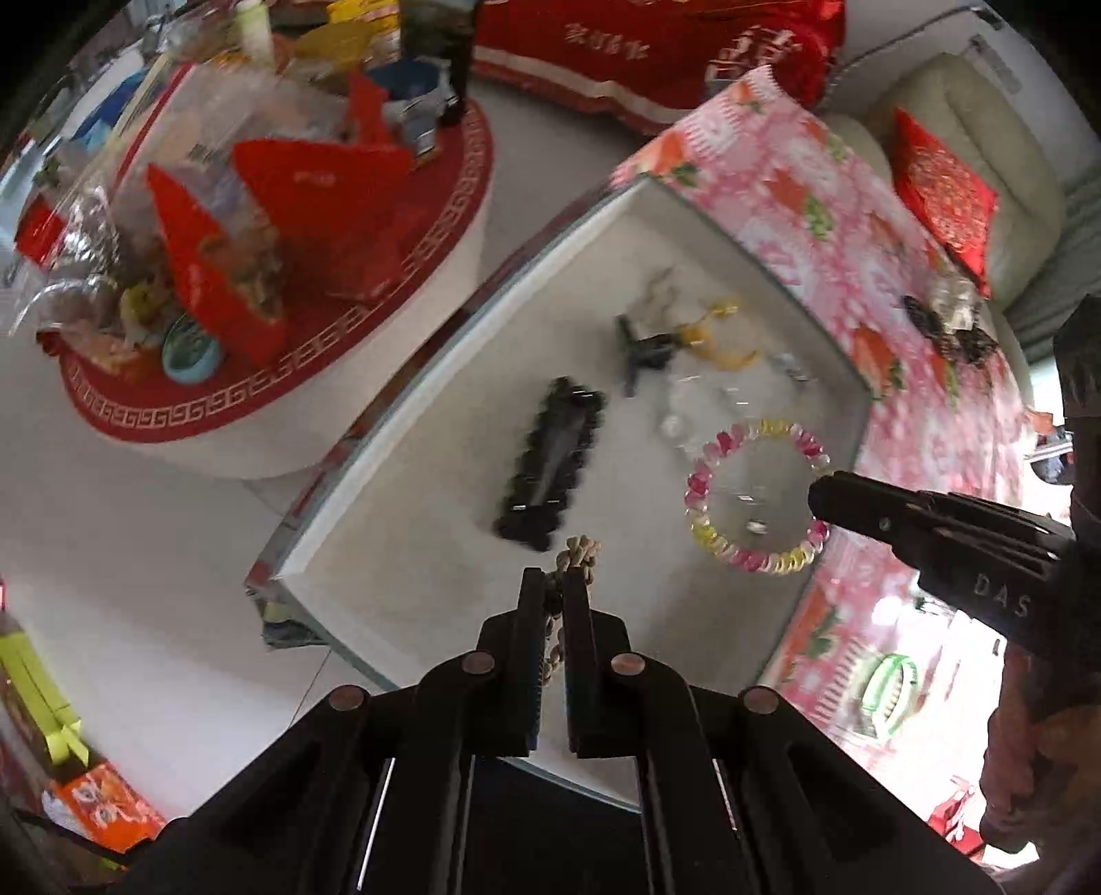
Is the black hair clip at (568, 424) narrow enough for a 1 cm grip?
=> no
left or right: which way does the white tray at (399, 564) go to reach the black hair clip?
=> right
Which direction in the image, down or up, should the white tray at (399, 564) be moved toward the black hair clip?
=> up
